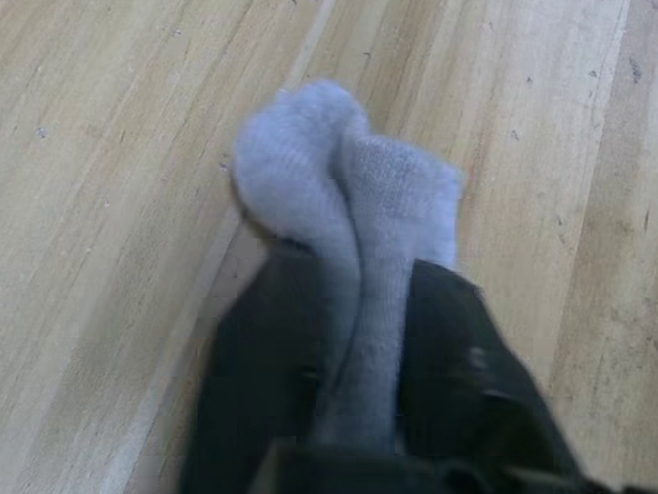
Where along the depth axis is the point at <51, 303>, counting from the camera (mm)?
114

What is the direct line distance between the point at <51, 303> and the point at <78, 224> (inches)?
0.8

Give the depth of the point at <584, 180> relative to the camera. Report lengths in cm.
13.2

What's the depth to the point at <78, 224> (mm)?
121

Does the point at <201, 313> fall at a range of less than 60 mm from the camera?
no

